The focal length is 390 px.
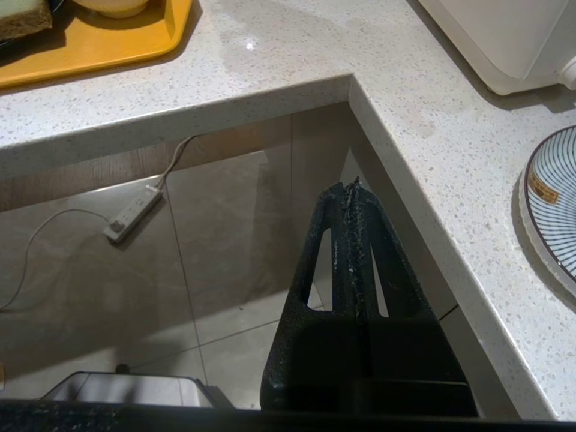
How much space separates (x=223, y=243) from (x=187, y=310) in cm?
22.7

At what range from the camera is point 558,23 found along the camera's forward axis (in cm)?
28.2

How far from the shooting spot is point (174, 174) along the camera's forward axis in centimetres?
136.0

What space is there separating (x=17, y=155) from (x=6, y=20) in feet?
0.404

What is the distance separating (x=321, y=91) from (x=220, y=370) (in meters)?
0.866

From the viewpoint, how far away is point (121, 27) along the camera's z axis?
1.351 ft

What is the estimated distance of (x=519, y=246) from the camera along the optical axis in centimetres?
29.1

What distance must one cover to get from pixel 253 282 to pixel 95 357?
0.460m

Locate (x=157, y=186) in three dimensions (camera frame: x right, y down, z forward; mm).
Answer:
(-433, -98, 1325)

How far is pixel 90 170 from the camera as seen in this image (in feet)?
4.481

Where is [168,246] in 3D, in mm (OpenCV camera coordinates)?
(-366, 93, 1221)

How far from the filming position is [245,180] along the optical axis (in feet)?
4.427

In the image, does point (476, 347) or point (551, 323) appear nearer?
point (551, 323)

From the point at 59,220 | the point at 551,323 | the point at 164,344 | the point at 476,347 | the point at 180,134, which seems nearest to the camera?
the point at 551,323

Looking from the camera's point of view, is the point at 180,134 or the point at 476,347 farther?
the point at 180,134

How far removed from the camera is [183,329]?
3.587 feet

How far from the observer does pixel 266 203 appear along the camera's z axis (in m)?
1.302

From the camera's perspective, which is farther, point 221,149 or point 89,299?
point 221,149

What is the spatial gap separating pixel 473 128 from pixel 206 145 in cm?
119.3

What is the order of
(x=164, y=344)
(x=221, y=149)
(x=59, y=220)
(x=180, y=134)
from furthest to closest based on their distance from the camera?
(x=221, y=149), (x=59, y=220), (x=164, y=344), (x=180, y=134)

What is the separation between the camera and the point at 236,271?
1179 millimetres

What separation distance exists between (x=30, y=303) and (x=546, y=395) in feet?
4.140

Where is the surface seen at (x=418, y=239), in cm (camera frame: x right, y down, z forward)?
(13.5, 2.3, 39.3)
